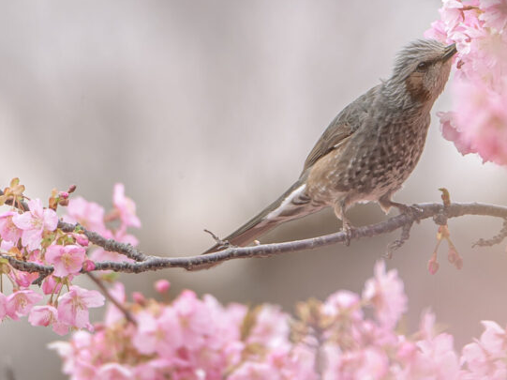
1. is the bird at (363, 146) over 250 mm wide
no
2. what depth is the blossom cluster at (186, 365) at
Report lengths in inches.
approximately 37.5 in
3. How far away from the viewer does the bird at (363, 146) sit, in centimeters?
approximately 110.2 cm
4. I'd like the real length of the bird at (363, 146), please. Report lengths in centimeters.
approximately 29.1 cm
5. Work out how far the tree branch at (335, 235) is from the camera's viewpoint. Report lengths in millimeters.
approximately 876 mm
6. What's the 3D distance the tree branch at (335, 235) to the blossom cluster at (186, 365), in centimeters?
approximately 17.9 cm
